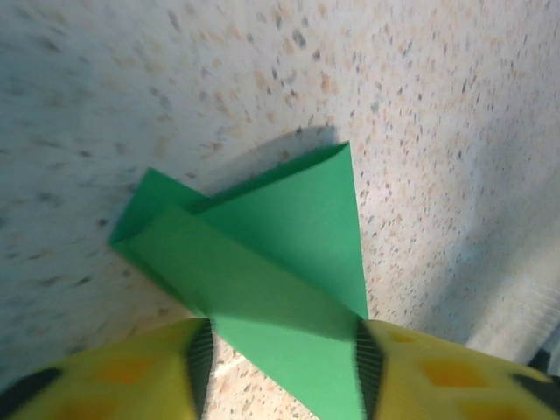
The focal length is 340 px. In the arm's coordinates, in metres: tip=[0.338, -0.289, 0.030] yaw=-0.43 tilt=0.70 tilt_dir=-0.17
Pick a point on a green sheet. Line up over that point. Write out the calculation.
Green sheet: pixel (195, 245)
Going straight down, the gripper lands at: (265, 319)
Error right in the image ~ -0.020 m
Error up in the image ~ 0.028 m
Image right, in the arm's axes = (cos(yaw), sin(yaw)) = (cos(-0.43), sin(-0.43)) = (0.909, -0.417)
Image up, in the arm's axes = (-sin(yaw), cos(yaw)) = (0.417, 0.909)
Move = error right * image right + error up * image up = -0.020 * (0.909, -0.417) + 0.028 * (0.417, 0.909) = (-0.007, 0.034) m
Goal = tip + move = (0.338, -0.289) + (-0.007, 0.034) = (0.331, -0.255) m
Distance to move = sqrt((-0.007)**2 + 0.034**2) = 0.035 m
Lined up before the move (within 0.02 m)? 0.035 >= 0.02, so no
